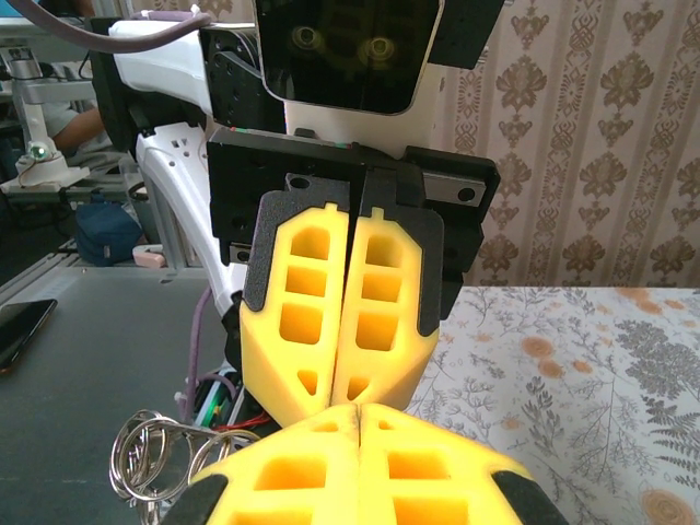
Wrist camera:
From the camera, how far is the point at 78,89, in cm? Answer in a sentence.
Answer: The range from the camera to the point at 78,89 is 70.3 cm.
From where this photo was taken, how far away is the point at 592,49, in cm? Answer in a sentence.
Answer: The picture puts the point at 592,49 at a depth of 56.8 cm.
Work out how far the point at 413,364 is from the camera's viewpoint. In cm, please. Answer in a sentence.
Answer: Along the camera's viewing axis, the point at 413,364 is 10.8 cm out.
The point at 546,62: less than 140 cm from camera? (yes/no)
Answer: Yes.
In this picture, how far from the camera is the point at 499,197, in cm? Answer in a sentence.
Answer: The distance from the camera to the point at 499,197 is 68.1 cm.
